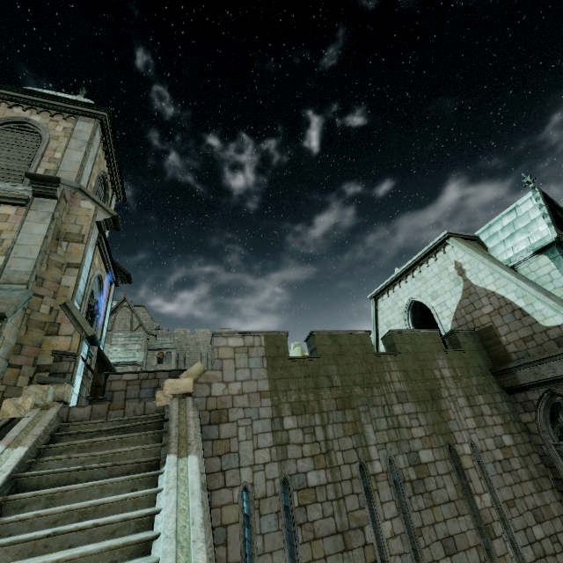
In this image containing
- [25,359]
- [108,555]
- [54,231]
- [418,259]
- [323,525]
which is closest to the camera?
[108,555]

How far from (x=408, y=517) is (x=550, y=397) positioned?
21.4 ft

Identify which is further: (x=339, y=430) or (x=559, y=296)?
(x=559, y=296)

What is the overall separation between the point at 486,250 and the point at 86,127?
18.8 m

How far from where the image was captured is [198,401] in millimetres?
7168

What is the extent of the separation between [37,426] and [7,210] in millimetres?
7080

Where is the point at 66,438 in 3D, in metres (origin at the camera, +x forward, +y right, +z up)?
(5.62, -4.29, -3.14)

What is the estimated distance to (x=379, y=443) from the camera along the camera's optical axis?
809cm

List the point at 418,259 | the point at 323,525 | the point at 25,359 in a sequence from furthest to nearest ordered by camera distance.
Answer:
1. the point at 418,259
2. the point at 25,359
3. the point at 323,525

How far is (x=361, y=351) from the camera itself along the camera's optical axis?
951 cm

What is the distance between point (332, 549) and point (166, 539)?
4872 mm

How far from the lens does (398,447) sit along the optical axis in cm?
821

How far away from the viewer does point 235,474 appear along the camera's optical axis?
21.7ft

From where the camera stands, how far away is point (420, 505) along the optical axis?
7586 millimetres

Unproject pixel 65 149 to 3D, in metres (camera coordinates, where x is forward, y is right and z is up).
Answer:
(11.55, -8.86, 5.43)

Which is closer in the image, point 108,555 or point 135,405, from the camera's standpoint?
point 108,555

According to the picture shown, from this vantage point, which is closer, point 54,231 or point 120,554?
point 120,554

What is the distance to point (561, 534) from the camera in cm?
843

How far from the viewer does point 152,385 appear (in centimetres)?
1011

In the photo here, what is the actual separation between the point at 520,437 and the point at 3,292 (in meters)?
16.6

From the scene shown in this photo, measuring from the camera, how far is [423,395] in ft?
30.8

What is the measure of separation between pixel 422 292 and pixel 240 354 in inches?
423

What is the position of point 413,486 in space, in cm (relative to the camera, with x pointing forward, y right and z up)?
(778, 366, -565)
